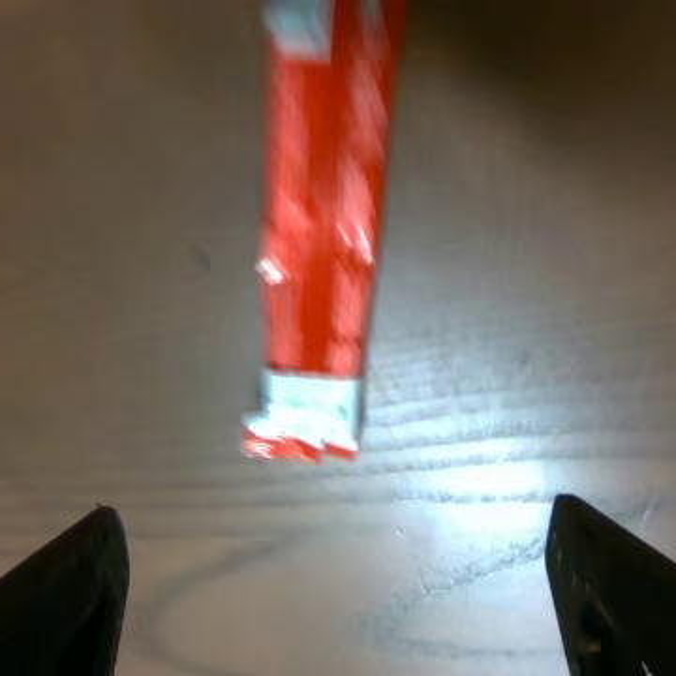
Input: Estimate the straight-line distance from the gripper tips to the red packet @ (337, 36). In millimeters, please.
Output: 110 millimeters, roughly.
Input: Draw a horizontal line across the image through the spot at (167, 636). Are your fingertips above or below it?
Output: The fingertips appear above the spot at (167, 636) in the image.
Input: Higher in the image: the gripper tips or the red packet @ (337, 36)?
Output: In the image, the red packet @ (337, 36) appears higher than the gripper tips.
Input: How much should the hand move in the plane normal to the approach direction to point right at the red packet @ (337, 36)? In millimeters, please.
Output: Move 2 millimeters right and 76 millimeters up.
